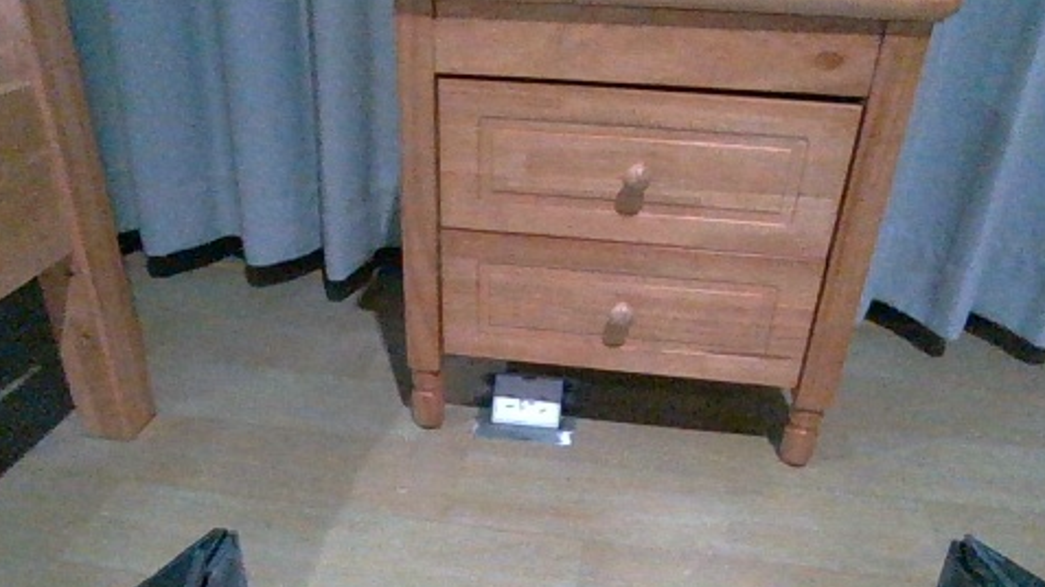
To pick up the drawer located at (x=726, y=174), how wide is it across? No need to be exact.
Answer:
Best guess: 14 cm.
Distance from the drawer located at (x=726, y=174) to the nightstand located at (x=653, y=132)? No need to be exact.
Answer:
Just about 7 cm.
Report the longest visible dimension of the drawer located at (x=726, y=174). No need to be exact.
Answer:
Probably 36 cm.
